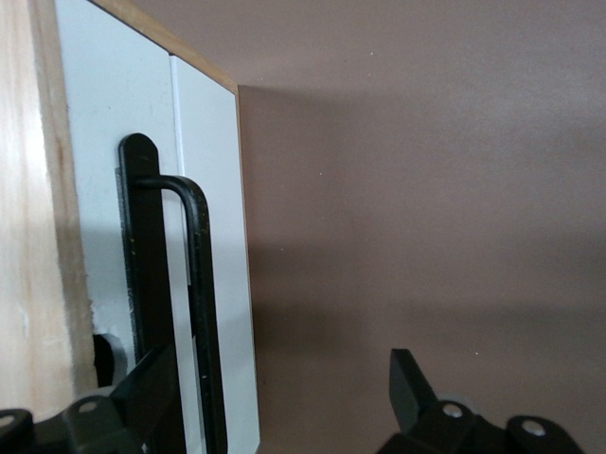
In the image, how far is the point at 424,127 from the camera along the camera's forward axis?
30.3 centimetres

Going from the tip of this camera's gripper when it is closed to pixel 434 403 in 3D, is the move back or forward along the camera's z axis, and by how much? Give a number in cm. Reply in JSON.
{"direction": "back", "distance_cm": 5.1}

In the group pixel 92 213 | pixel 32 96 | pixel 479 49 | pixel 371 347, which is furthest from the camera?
pixel 371 347

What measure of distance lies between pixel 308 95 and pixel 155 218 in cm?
18.9

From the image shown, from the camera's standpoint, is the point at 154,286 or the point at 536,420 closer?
the point at 536,420

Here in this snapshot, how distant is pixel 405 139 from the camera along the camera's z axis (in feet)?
1.01

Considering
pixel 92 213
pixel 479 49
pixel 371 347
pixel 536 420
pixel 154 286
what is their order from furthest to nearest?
1. pixel 371 347
2. pixel 479 49
3. pixel 154 286
4. pixel 92 213
5. pixel 536 420

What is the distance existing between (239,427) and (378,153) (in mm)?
251

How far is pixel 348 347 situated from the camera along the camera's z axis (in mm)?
336

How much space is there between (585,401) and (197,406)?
1.026 ft

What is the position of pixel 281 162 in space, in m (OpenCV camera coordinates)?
(-0.022, -0.062, 0.329)

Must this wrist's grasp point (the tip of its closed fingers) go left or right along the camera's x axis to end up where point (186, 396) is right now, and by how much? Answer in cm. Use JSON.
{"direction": "left", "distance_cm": 5.7}

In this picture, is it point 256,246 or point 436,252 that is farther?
point 256,246

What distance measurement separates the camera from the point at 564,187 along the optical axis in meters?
0.29

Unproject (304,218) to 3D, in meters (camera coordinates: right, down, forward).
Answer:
(-0.001, -0.011, 0.331)

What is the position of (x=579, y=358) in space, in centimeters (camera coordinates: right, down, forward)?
(22.6, 10.6, 30.1)

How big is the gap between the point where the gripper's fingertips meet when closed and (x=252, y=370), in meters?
0.19

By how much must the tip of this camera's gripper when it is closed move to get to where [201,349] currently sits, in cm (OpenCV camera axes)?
(-4.1, -0.4, 1.4)

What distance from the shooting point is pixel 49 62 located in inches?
5.23

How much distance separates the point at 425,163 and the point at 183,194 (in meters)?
0.21

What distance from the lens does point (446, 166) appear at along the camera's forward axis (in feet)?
1.00

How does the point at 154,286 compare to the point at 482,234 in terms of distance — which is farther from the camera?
the point at 482,234

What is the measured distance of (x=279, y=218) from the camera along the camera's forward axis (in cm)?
33.5

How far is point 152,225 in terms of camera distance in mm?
185

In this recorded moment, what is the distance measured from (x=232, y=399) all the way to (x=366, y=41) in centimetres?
30.9

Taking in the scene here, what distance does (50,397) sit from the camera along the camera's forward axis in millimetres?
140
